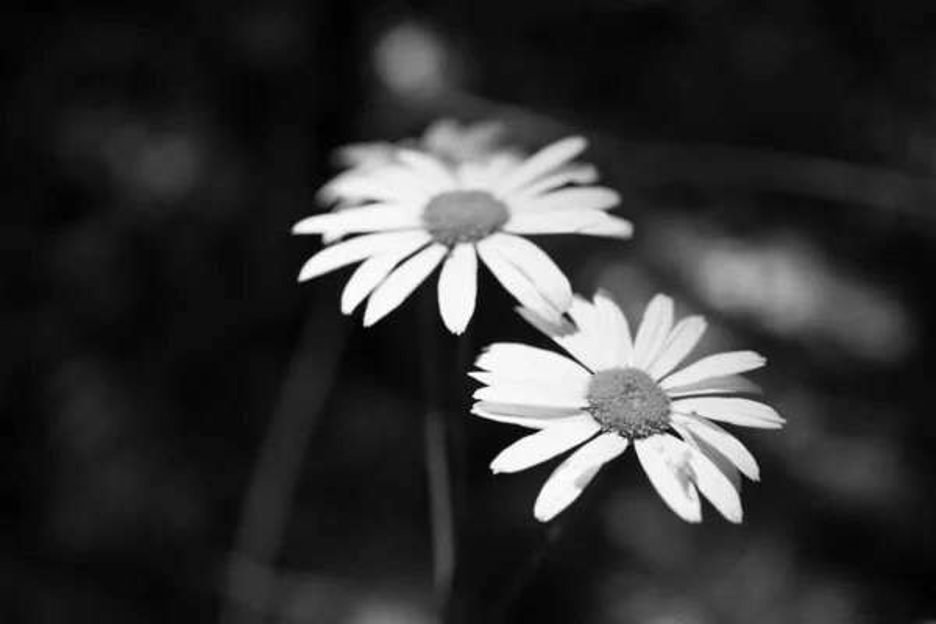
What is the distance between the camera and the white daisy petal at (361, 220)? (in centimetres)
17.2

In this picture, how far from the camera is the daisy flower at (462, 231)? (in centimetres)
16.9

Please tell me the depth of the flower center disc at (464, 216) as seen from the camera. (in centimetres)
17.0

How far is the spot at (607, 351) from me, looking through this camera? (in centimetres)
16.0

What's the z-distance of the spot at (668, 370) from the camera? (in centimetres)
15.9

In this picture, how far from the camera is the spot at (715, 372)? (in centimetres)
15.4

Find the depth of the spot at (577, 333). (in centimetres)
16.2

